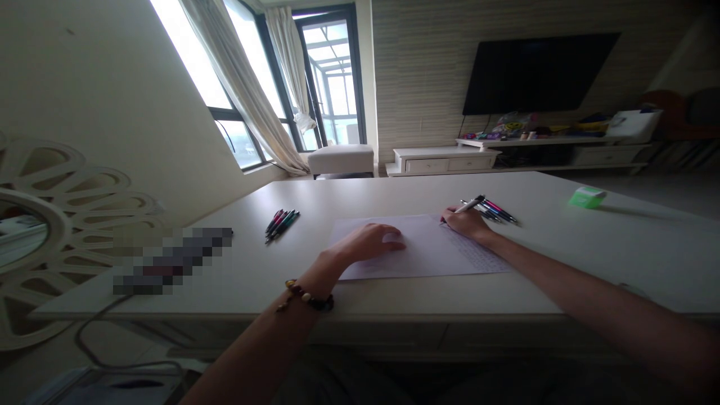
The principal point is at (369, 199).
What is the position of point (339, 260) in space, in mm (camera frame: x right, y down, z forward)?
(-42, 114, 250)

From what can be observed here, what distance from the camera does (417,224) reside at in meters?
0.418

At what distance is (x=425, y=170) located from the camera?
1639 millimetres

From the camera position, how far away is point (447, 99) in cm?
174.3

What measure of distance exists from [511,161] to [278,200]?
257.3cm

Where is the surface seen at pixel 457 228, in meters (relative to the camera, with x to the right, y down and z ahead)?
(0.169, 0.073, 0.342)

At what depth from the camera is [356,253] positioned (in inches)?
10.48

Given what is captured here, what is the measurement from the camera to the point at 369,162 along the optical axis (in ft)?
6.413

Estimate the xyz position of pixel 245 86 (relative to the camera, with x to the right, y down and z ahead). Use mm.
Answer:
(-1017, -1229, 1457)

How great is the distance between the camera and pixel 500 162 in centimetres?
177.4

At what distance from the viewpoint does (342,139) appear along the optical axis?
5.338 metres

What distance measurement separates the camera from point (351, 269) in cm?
29.4

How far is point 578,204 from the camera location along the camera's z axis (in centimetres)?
46.9
